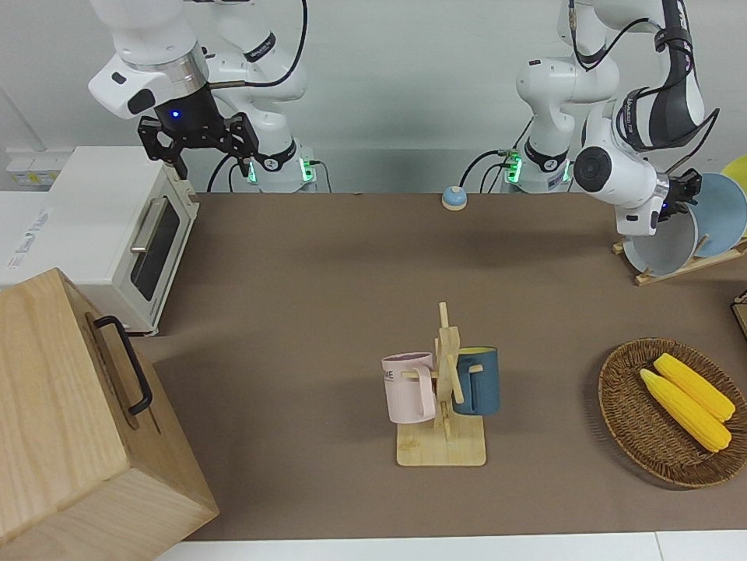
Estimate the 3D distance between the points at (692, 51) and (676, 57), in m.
0.051
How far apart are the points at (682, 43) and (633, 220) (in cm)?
28.7
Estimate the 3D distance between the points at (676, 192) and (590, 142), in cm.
22.2
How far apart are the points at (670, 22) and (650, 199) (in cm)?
27.3
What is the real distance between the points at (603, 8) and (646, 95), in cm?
19.1
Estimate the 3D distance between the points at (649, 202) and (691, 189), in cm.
17.4
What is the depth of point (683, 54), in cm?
72.4
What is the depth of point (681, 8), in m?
0.749
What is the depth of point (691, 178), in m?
0.900
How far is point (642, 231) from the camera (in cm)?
85.5
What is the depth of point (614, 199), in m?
0.797
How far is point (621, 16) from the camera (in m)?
0.793
